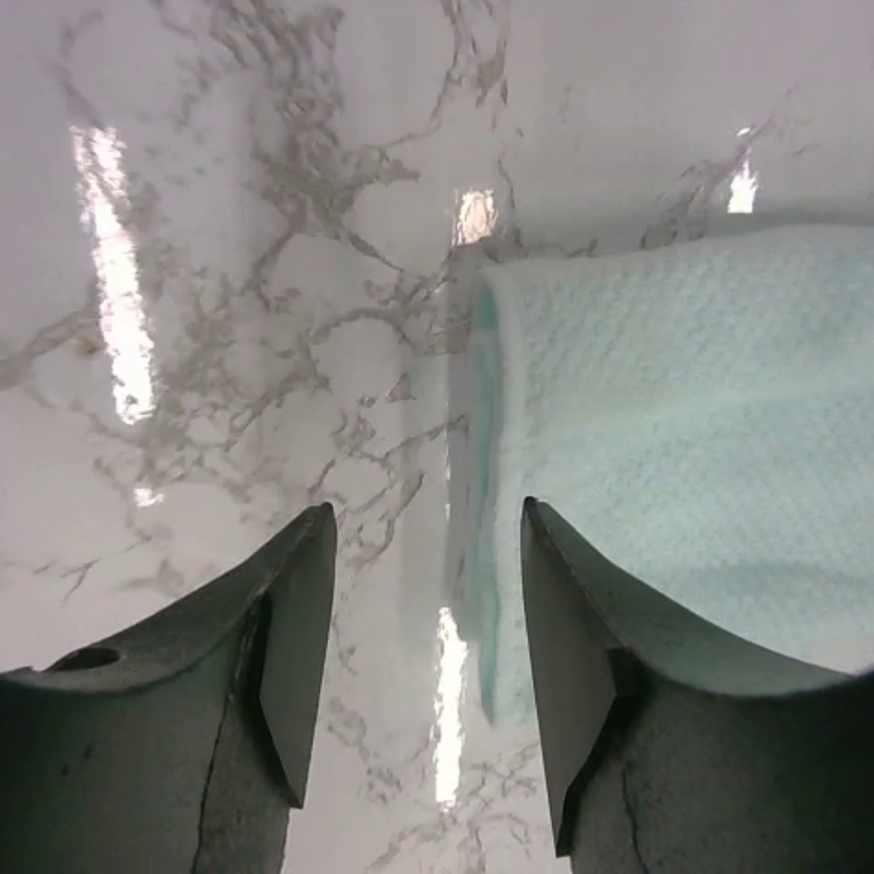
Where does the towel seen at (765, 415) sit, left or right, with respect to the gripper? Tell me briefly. To center on the towel seen at (765, 415), the arm must translate right.
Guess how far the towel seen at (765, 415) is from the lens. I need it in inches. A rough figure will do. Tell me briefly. The estimated depth of the towel seen at (765, 415) from the camera is 7 in.
